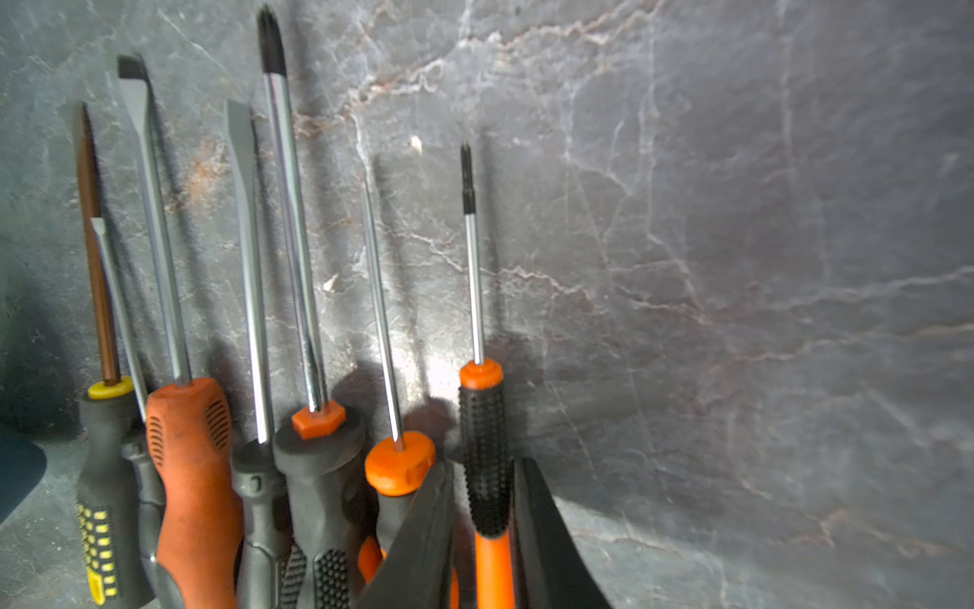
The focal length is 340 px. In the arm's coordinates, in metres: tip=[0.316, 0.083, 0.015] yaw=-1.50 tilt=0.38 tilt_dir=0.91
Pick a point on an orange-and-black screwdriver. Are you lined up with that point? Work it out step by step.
Orange-and-black screwdriver: pixel (480, 422)
Going straight down, the gripper lands at: (498, 493)
Error right in the image ≈ -0.003 m
Error up in the image ≈ 0.022 m
Image right, in the arm's axes = (cos(yaw), sin(yaw)) = (cos(-1.50), sin(-1.50)) = (0.071, -0.997)
Image up, in the arm's axes = (-sin(yaw), cos(yaw)) = (0.997, 0.071)
Move = error right · image right + error up · image up = -0.003 · (0.071, -0.997) + 0.022 · (0.997, 0.071) = (0.022, 0.005) m
Target = tip + move = (0.316, 0.083) + (0.022, 0.005) = (0.338, 0.088) m
Distance to move = √(0.022² + 0.005²) = 0.023 m
Lined up (within 0.02 m)? 0.023 ≥ 0.02, so no
